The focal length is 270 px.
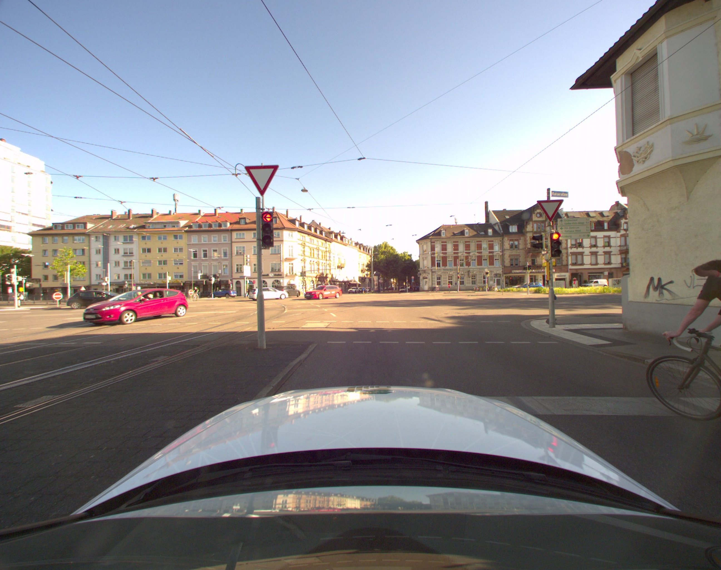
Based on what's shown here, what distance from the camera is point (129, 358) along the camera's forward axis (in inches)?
218

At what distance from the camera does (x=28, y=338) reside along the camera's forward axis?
831 centimetres

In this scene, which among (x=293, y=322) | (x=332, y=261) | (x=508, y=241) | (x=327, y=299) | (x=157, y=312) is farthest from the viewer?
(x=332, y=261)

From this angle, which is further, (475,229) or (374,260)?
(374,260)

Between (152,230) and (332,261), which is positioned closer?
(152,230)

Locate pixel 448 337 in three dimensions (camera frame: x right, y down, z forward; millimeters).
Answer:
(2348, 1504, 7635)

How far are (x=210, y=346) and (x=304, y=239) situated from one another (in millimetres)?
58609

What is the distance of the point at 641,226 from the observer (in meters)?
7.17

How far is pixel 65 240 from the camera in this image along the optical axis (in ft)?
196

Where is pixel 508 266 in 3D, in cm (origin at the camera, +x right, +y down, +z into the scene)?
(3037, -348, 5716)

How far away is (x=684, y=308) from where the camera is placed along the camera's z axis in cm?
291

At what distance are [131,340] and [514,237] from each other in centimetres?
6363

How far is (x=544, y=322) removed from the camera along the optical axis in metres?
9.88

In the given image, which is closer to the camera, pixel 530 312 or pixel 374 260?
pixel 530 312

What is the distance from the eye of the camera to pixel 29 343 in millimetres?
7694

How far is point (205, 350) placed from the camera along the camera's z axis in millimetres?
6120

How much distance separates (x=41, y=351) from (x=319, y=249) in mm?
64580

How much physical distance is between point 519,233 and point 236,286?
202 feet

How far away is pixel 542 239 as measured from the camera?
29.5ft

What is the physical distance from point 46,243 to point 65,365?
84424 millimetres

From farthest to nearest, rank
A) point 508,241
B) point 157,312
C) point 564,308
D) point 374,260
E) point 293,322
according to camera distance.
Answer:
point 374,260
point 508,241
point 564,308
point 157,312
point 293,322

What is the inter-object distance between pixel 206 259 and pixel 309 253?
2195cm

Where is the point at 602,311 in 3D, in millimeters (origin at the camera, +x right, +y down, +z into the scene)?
(11685, 1356, 13316)
